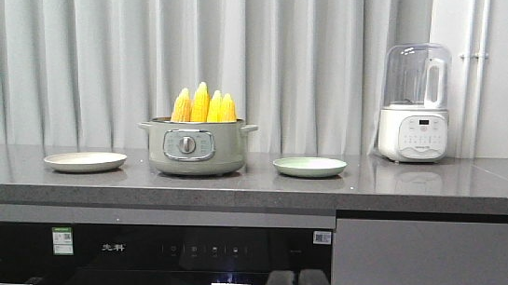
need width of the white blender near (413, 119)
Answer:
The white blender near (413, 119): about 214 millimetres.
